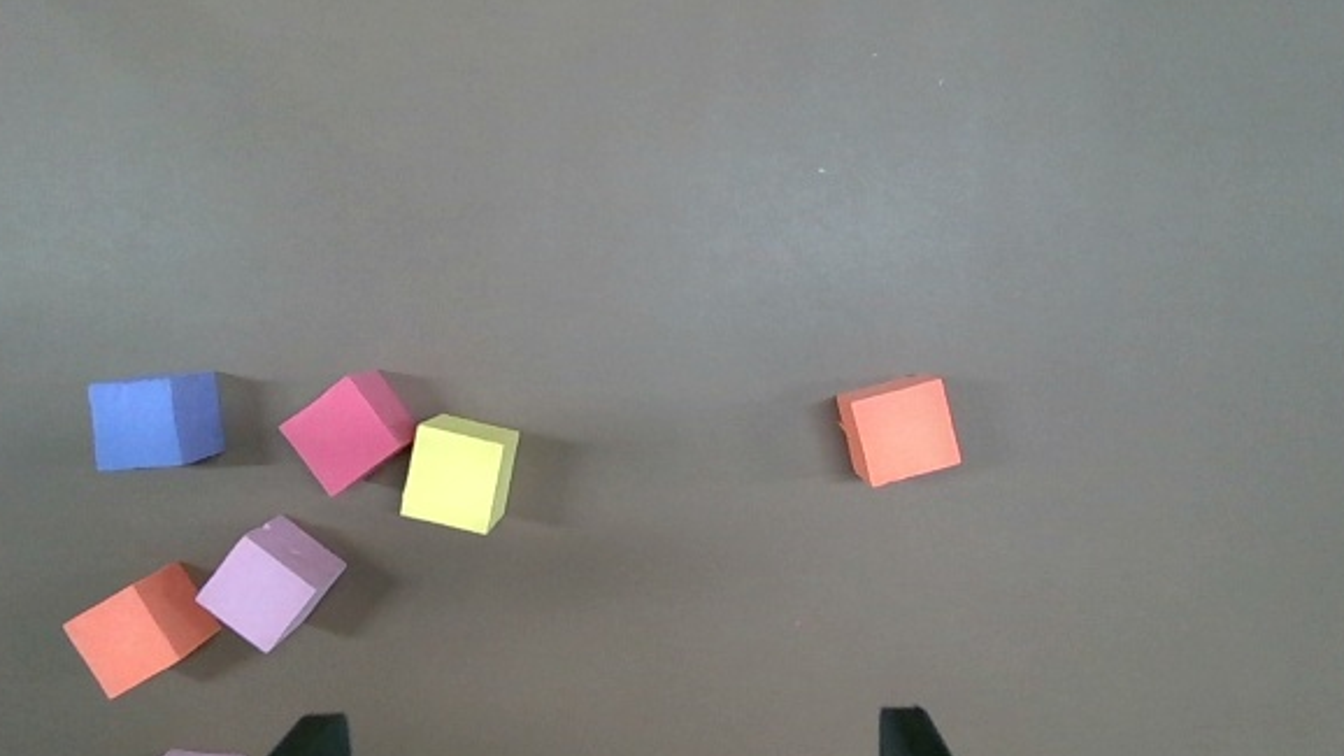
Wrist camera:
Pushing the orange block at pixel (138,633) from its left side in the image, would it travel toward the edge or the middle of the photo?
The middle.
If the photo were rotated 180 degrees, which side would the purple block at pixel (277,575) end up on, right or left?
Right.
